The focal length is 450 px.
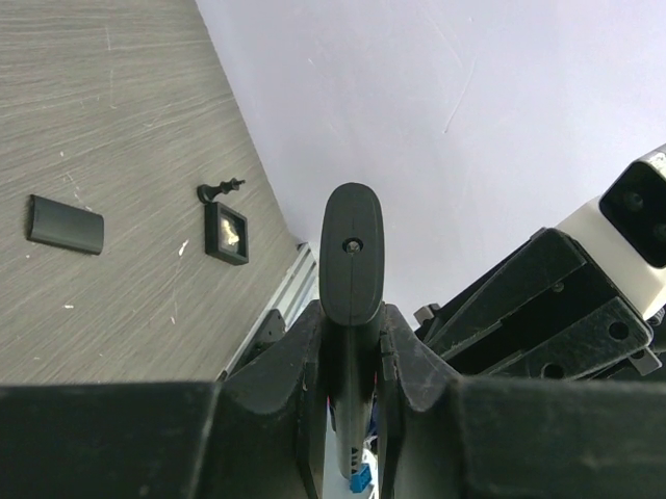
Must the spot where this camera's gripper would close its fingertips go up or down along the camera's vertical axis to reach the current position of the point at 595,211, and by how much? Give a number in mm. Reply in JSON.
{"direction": "up", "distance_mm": 37}

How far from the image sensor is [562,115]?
68.2 centimetres

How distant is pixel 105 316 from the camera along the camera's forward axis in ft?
1.37

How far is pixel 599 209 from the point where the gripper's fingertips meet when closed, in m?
0.14

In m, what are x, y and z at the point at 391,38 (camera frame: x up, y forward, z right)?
(0.323, 0.684, 0.091)

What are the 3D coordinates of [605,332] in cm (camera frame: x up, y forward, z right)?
(-3.5, 18.1, 11.4)

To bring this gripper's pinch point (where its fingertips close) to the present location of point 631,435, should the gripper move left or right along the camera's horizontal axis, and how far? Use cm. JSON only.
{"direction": "right", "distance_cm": 1.6}

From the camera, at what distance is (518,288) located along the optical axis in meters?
0.20

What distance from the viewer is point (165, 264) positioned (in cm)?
50.6

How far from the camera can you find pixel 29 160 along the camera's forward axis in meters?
0.38

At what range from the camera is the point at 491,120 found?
70.8 centimetres

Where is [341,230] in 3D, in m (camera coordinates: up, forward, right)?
(0.004, 0.102, 0.002)

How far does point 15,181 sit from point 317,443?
382mm

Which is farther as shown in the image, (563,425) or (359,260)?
(359,260)

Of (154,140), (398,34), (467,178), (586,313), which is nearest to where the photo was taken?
(586,313)

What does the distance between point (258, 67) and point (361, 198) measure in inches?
27.48

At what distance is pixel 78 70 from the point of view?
45.0 cm

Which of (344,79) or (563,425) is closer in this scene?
(563,425)

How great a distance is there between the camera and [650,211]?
0.18m

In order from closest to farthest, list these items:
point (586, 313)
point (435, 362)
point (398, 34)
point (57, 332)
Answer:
point (435, 362) < point (586, 313) < point (57, 332) < point (398, 34)

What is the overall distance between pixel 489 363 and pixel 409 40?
2.006 feet

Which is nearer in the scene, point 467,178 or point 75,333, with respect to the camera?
point 75,333

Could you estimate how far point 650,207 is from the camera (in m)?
0.18

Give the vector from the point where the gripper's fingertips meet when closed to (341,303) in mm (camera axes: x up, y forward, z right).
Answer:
(7, -53, -3)

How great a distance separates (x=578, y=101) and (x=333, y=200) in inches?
28.02

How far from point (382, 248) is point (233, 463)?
0.212 ft

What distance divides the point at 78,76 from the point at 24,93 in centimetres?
6.8
